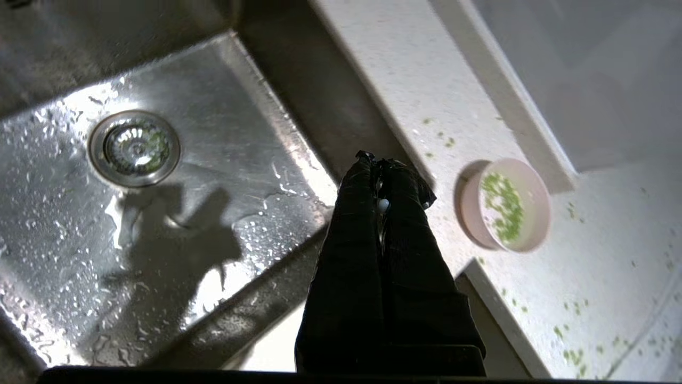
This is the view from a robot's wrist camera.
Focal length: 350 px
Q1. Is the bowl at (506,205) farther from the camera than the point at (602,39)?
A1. Yes

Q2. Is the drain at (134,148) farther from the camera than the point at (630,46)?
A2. Yes

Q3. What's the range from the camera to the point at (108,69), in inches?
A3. Around 19.3 in.

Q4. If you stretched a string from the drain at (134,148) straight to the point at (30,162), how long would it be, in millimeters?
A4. roughly 123 mm

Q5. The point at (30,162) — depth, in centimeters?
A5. Looks like 46.4 cm.

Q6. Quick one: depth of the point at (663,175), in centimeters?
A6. Looks like 65.3 cm.

